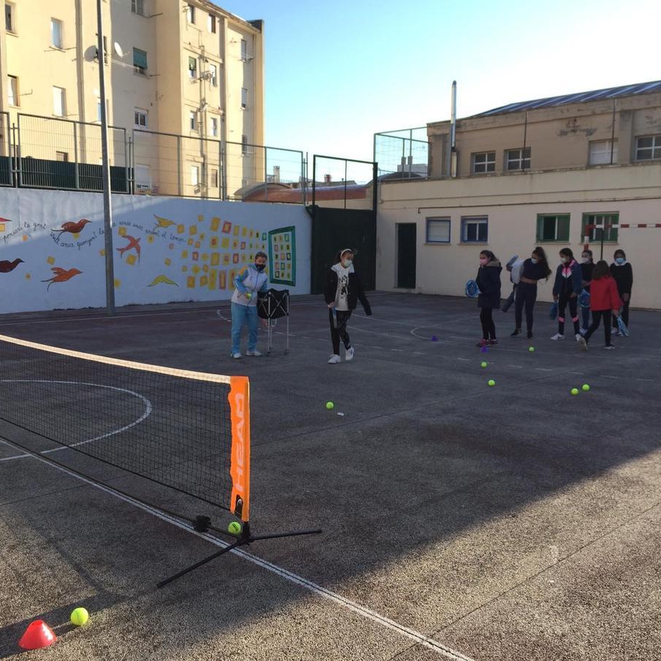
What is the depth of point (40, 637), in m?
3.746
